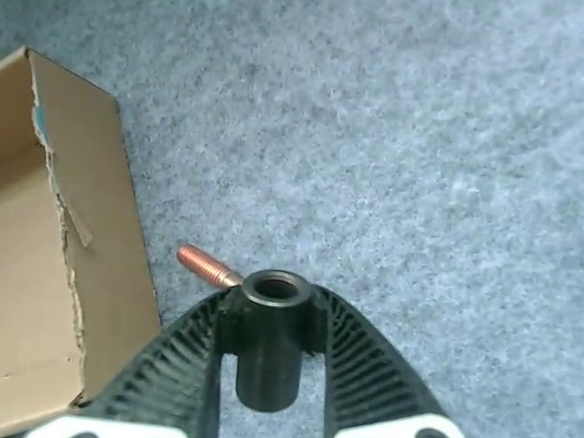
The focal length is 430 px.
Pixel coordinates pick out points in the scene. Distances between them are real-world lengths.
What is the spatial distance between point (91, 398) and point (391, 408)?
11.8cm

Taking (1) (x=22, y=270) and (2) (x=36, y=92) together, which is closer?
(2) (x=36, y=92)

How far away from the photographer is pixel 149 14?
234 millimetres

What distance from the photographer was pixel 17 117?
0.739 feet

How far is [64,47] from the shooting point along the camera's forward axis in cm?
25.7

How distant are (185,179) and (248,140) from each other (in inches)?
1.47

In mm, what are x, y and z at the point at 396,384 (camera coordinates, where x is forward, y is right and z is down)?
(86, 21, 33)

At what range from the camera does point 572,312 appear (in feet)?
0.453

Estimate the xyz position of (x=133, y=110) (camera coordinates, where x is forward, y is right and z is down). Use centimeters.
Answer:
(22.8, -8.4, -5.7)

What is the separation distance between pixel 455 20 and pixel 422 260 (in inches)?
3.74

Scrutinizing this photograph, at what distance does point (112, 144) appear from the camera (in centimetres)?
21.4

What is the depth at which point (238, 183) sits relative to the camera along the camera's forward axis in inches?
7.70

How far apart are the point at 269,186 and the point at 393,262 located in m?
0.063

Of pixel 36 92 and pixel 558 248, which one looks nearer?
pixel 558 248

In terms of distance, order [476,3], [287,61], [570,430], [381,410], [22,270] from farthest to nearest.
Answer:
1. [22,270]
2. [287,61]
3. [476,3]
4. [570,430]
5. [381,410]

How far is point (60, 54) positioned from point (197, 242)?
15.4cm

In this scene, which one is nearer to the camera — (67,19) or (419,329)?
(419,329)

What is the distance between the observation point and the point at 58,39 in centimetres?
26.0

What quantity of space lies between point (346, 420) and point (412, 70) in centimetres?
13.9

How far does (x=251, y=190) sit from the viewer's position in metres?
0.193

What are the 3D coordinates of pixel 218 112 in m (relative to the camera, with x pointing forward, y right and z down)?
(0.206, -0.035, -0.051)

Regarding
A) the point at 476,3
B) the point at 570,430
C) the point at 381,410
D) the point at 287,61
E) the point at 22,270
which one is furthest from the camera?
the point at 22,270

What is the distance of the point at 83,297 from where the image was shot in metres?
0.164
